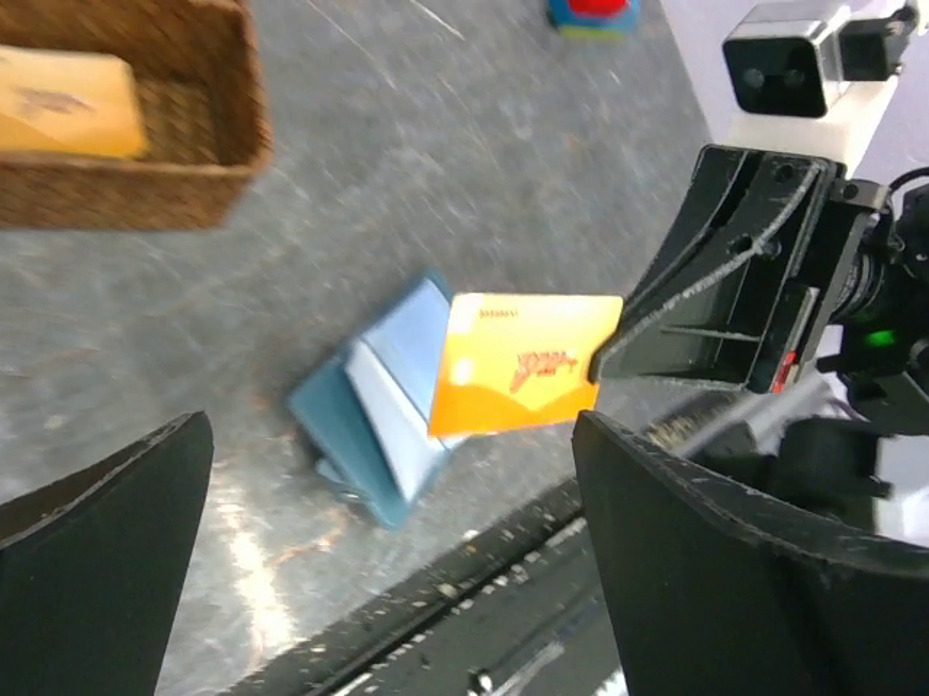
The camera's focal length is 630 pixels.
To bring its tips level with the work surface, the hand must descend 0.223 meters.
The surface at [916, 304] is 0.237 meters above the work surface.
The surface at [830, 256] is 0.241 meters above the work surface.
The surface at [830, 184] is 0.251 meters above the work surface.
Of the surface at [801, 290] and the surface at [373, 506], the surface at [801, 290] is higher.
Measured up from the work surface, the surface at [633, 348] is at 0.193 meters.
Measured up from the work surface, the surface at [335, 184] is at 0.000 meters.
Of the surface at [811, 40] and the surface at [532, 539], the surface at [811, 40] is higher.
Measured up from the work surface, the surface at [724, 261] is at 0.221 meters.
